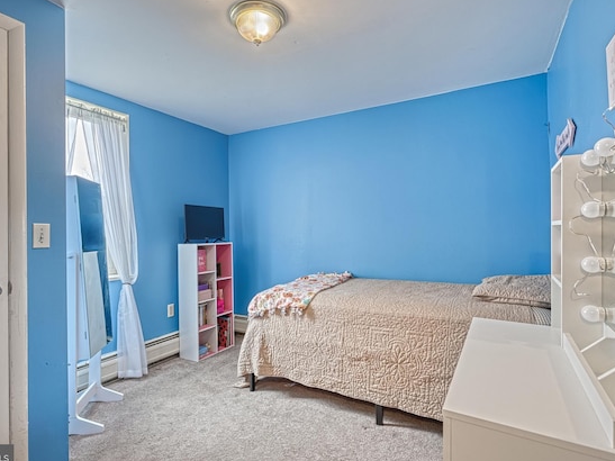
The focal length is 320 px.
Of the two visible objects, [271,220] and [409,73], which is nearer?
[409,73]

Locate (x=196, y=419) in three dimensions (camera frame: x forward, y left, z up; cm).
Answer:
(204, 71, -121)

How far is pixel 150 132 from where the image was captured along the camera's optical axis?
2.98m

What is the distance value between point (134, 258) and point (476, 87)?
3.20 meters

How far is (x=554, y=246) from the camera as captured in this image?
1.36 meters

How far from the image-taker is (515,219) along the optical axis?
2616mm

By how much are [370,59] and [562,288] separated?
1.80 m

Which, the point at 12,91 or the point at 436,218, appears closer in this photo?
the point at 12,91

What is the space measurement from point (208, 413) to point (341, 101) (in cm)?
272

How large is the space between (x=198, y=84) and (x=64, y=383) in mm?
2179

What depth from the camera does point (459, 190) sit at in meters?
2.81

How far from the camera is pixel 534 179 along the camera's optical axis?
8.36 feet

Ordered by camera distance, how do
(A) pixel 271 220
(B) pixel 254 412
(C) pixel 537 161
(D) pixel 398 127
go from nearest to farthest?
(B) pixel 254 412, (C) pixel 537 161, (D) pixel 398 127, (A) pixel 271 220

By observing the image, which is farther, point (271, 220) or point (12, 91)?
point (271, 220)

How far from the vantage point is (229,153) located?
12.9ft

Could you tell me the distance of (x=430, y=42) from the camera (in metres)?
2.03

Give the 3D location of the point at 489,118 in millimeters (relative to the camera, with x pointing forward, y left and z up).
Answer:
(2687, -1478, 911)

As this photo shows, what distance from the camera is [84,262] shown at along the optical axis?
1999mm

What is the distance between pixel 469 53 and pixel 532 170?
3.40ft

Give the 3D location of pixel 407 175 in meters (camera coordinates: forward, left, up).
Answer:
(3.00, -0.91, 0.50)

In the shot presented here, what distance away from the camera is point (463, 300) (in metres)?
2.07

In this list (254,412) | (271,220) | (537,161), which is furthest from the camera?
(271,220)

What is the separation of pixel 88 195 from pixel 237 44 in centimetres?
137
